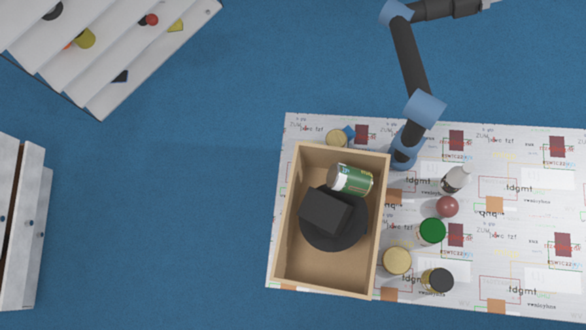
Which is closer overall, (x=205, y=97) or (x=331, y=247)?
(x=331, y=247)

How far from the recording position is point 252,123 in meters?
2.112

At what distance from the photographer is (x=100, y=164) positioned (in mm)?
2145

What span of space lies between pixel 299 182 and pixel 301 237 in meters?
0.172

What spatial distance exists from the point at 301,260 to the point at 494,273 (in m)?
0.565

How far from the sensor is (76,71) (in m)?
1.891

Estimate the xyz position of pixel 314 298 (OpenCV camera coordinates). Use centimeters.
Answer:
(9.6, 58.7, 185.4)

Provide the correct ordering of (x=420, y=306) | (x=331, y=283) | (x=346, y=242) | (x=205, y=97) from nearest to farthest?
(x=346, y=242) < (x=331, y=283) < (x=420, y=306) < (x=205, y=97)

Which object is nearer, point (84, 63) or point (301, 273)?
point (301, 273)

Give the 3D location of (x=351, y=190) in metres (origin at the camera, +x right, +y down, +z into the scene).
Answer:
(0.157, 0.069, 1.132)

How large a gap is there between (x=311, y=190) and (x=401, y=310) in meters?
0.935

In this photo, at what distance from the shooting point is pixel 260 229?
1.963 meters

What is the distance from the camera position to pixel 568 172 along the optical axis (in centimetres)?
128.2

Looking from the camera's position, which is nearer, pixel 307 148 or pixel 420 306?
pixel 307 148

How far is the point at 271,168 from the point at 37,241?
1.169 metres

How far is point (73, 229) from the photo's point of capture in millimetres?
2067

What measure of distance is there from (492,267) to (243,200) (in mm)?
1135

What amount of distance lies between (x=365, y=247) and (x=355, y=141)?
342mm

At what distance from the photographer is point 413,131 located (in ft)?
3.494

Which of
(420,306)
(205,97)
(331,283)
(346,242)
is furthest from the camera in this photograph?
(205,97)

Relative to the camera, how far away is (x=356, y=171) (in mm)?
1133

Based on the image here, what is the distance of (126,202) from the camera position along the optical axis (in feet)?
6.802

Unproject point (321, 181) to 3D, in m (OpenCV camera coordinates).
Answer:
(0.091, 0.054, 1.358)
